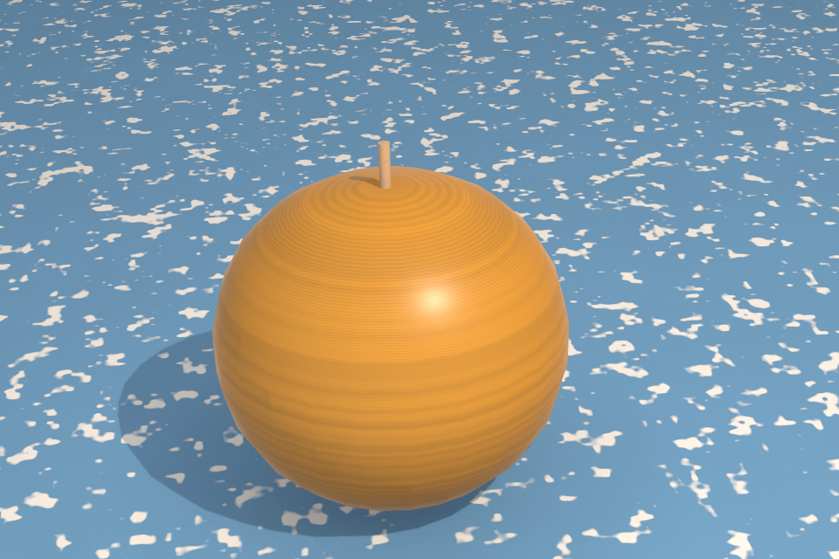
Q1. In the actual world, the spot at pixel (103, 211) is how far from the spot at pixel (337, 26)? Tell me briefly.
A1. 21 cm or so.

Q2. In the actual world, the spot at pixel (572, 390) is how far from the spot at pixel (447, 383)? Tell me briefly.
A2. 9 cm or so.

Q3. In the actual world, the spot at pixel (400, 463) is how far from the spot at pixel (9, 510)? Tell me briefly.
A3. 10 cm or so.

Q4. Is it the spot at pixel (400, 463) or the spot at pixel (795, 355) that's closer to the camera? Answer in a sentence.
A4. The spot at pixel (400, 463) is closer.

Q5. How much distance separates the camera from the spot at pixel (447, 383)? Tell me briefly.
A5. 30 cm or so.

